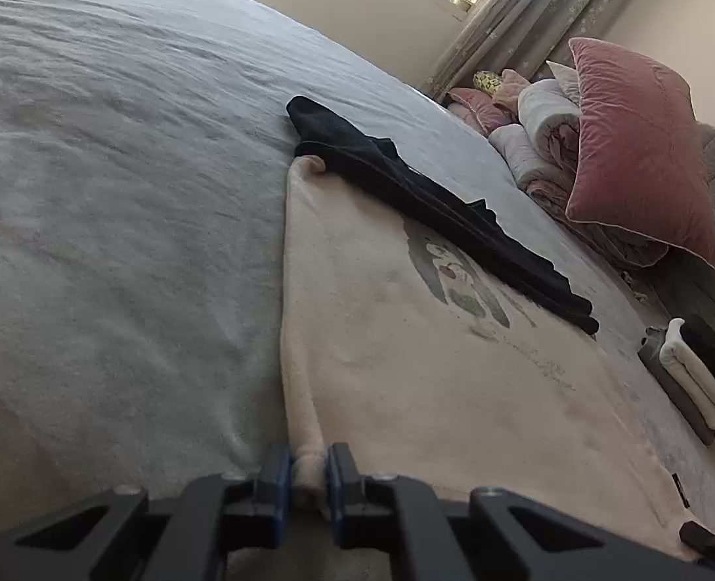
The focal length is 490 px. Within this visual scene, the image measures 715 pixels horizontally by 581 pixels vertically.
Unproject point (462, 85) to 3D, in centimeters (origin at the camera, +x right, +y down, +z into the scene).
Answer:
(57.4, -109.9, 242.5)

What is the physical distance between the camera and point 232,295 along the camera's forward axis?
20.6 cm

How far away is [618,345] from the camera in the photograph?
619mm

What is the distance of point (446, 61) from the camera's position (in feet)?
7.689

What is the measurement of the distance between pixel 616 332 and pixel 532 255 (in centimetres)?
21.9

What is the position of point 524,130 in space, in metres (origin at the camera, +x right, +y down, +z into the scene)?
(0.518, -0.496, 1.403)

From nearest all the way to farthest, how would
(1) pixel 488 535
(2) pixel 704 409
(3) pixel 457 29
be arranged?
(1) pixel 488 535, (2) pixel 704 409, (3) pixel 457 29

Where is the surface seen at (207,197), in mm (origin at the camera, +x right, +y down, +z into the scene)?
(-79, -51, 254)

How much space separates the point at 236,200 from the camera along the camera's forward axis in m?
0.273

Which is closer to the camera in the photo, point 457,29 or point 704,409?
point 704,409

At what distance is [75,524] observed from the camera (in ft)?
0.242

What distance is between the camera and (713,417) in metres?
0.599

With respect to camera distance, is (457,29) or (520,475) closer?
(520,475)

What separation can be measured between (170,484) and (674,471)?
19.29 inches

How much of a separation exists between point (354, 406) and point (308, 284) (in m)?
0.073

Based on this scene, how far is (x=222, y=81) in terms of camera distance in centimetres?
46.1

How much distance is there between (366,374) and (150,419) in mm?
107

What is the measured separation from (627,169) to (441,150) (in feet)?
1.566

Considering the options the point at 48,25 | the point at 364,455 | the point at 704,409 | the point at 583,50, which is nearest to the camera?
the point at 364,455

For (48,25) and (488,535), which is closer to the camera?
(488,535)

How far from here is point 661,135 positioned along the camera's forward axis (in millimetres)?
982

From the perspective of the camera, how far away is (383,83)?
48.00 inches

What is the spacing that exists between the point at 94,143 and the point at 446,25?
264.4 cm
